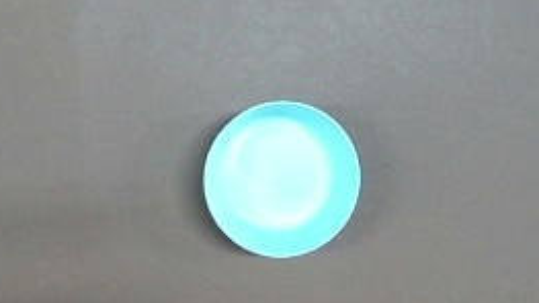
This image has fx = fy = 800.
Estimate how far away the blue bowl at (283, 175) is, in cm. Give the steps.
Real size: about 12.3 cm
Edges: (203, 179), (359, 179)
Size in the image = 359 - 203 = 156 px
Distance from the camera = focal length * real size / size in the image = 800 * 12.3 / 156 = 63.1 cm
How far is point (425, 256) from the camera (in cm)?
66.4
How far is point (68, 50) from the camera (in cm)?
63.5
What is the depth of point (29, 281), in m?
0.66
